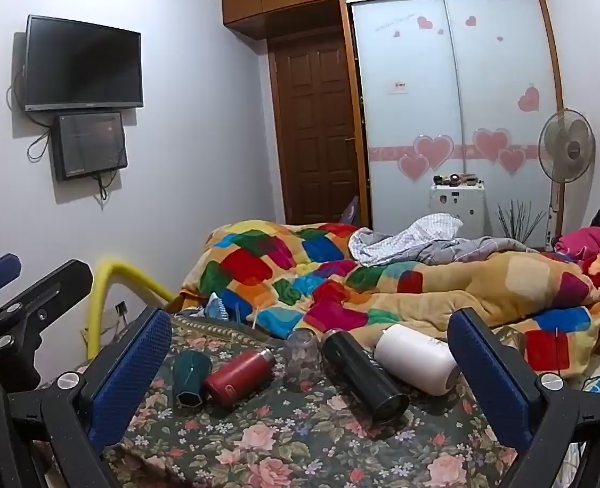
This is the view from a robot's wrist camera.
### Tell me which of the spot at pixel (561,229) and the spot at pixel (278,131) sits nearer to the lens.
spot at pixel (561,229)

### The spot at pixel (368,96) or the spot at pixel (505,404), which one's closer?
spot at pixel (505,404)

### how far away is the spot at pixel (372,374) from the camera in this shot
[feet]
1.5

